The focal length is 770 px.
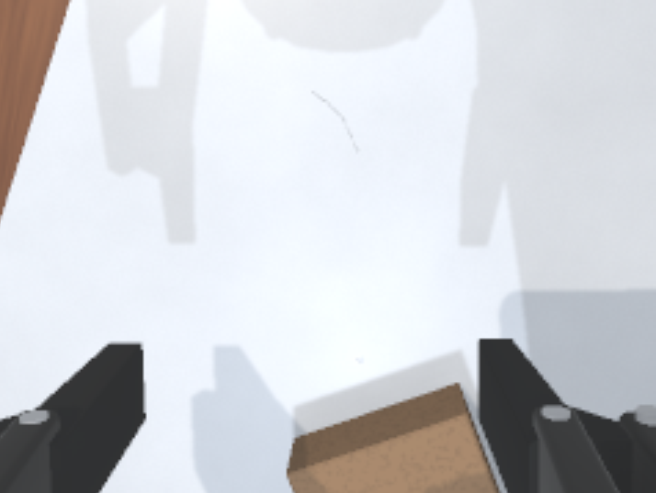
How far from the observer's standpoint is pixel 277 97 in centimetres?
21.6

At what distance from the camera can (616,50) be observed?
8.17 inches

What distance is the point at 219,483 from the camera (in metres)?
0.245

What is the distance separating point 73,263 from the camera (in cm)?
23.1

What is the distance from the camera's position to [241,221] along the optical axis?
22.5cm

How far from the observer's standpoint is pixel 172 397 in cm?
23.9

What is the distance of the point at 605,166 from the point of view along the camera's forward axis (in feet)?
0.706
